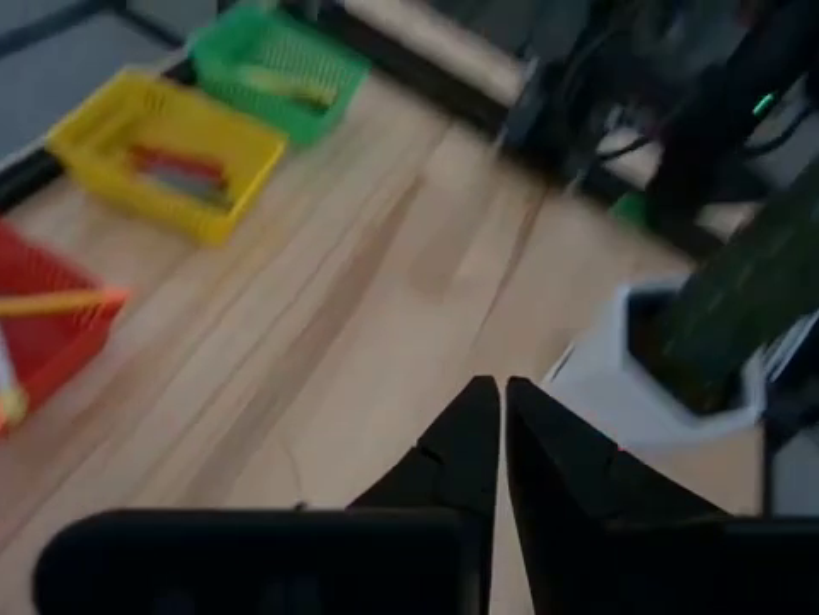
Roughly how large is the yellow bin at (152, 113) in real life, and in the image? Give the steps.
Actual span ≈ 16.2 cm
Edge pixels: (76, 109), (257, 197)
Span in the image = √((257 - 76)² + (197 - 109)²) = 201 px
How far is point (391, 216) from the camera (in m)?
0.58
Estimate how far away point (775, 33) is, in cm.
42.9
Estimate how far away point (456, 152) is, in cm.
67.1
